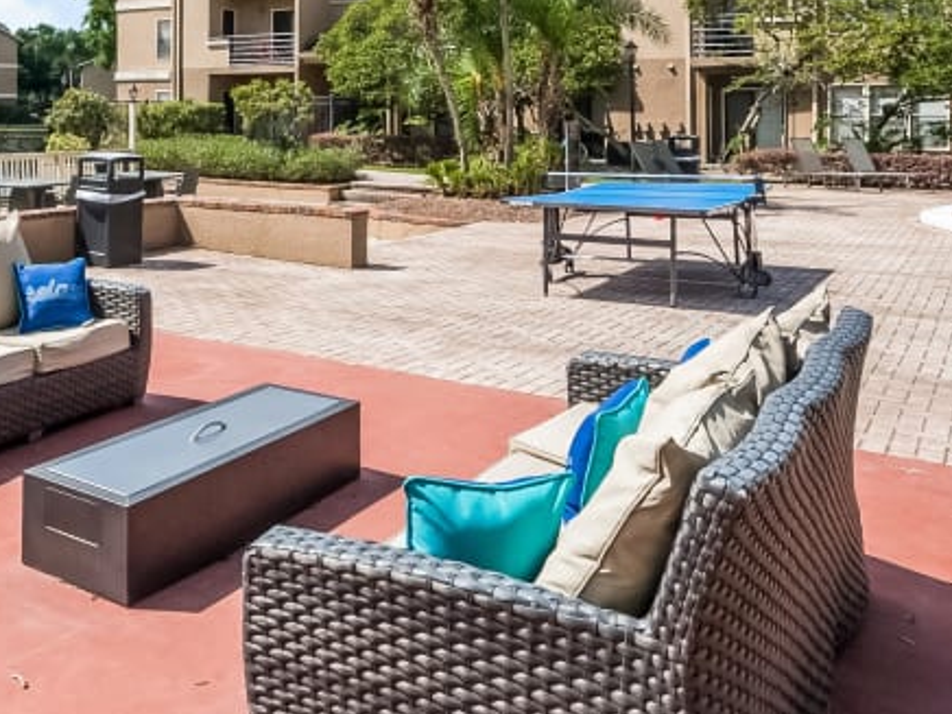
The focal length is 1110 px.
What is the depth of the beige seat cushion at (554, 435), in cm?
403.1
